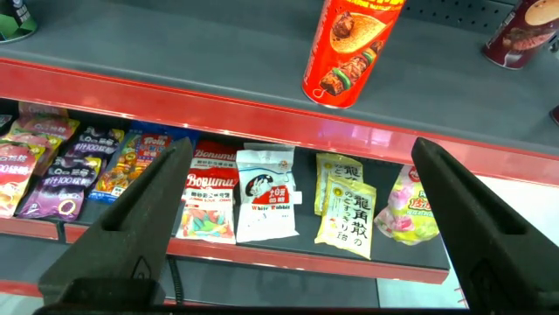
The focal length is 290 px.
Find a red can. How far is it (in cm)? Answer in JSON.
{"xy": [355, 24], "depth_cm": 24.4}
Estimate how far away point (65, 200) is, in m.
0.618
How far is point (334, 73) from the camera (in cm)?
28.2
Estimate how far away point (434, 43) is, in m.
0.472
